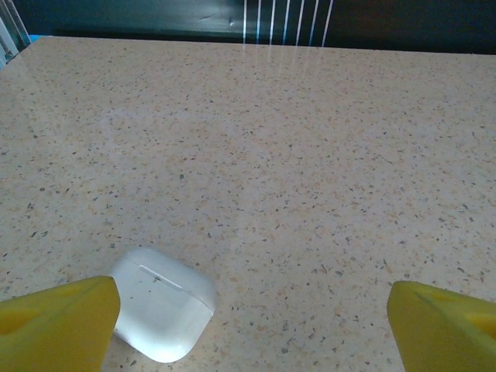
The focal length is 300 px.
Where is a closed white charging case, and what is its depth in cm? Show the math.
Position in the image: (162, 302)
Opposite edges: (113, 278), (201, 332)
Size in pixels = √((201 − 113)² + (332 − 278)²) = 103 px
Real size ≈ 5.3 cm
Distance from the camera = focal length × real size ÷ size in pixels = 300 × 5.3 ÷ 103 = 15.4 cm
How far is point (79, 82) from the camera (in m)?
0.318
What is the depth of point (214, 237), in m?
0.194
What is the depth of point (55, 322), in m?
0.065
